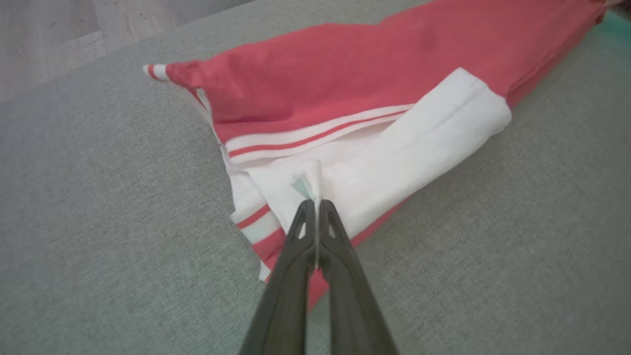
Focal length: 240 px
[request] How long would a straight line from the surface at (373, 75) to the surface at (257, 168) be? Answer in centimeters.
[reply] 9.5 cm
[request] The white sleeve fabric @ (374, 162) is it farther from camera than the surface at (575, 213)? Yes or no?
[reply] no
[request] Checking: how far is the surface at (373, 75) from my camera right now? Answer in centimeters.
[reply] 15.3 cm
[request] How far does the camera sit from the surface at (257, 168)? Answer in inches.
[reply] 5.2 in
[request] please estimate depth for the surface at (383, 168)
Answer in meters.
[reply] 0.122 m
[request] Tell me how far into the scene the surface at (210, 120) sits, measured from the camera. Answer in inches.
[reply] 5.3 in
